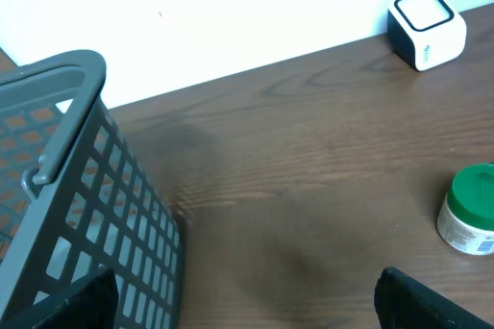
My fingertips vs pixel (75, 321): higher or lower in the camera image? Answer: higher
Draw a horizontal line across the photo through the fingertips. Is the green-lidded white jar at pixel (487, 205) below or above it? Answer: above
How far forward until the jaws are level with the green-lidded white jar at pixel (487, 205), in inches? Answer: 7.1 in
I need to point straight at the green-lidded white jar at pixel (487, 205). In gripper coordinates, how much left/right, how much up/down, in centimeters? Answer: 23.3 cm to the right / 8.4 cm down
